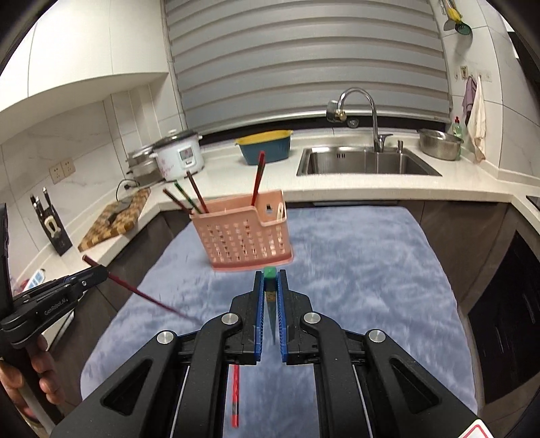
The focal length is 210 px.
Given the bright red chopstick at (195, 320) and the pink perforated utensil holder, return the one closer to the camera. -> That's the bright red chopstick.
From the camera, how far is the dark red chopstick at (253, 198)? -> The depth is 16.2 in.
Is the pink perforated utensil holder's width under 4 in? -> no
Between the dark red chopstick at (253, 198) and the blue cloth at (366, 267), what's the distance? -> Approximately 10.3 in.
